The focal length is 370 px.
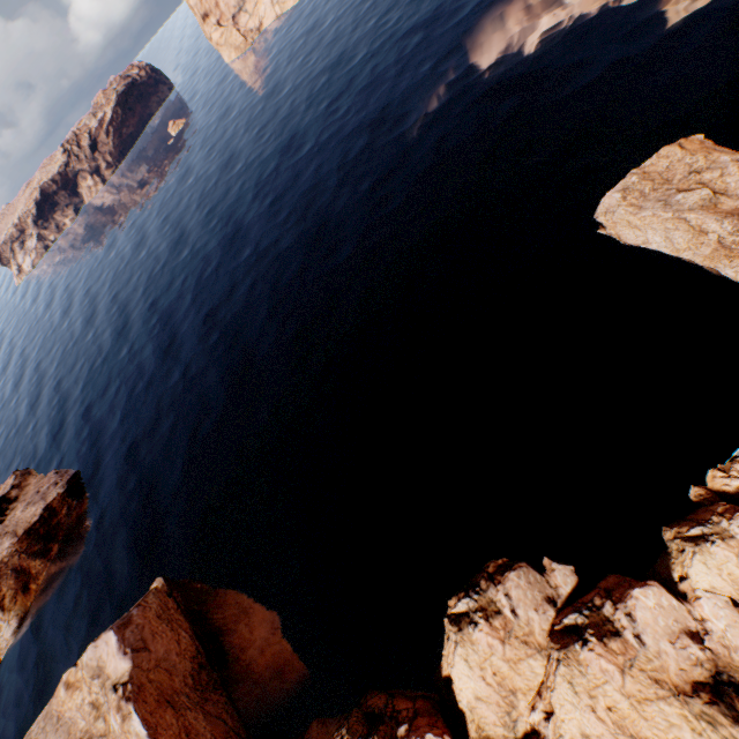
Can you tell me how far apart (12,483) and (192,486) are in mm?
44841

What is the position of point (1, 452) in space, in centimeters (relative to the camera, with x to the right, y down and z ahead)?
(-7253, 1628, 7288)

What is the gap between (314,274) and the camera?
139 feet

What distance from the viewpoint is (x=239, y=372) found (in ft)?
138

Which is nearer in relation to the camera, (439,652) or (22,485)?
(439,652)

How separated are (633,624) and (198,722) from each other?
81.5 feet

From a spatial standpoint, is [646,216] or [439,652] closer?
[439,652]

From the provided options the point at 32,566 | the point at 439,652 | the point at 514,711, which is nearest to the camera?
the point at 514,711

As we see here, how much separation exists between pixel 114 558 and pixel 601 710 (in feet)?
147

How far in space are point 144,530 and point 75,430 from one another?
3145 cm

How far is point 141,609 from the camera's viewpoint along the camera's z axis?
1022 inches

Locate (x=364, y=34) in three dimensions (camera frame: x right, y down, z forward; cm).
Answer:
(-92, -5946, 6550)

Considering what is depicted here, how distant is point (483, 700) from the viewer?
1780cm

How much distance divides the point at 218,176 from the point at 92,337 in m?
40.8

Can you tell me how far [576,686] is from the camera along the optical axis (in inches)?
587

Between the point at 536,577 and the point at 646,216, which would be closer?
the point at 536,577

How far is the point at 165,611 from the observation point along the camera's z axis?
2709cm

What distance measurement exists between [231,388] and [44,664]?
34.0m

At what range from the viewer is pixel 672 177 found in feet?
79.3

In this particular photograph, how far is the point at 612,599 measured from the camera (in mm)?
16297

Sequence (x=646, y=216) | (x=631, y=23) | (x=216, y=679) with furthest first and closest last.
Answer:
(x=631, y=23) > (x=216, y=679) > (x=646, y=216)

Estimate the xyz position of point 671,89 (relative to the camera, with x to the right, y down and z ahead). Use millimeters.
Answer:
(22945, -21278, 28078)

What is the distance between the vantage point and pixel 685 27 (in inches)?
1174
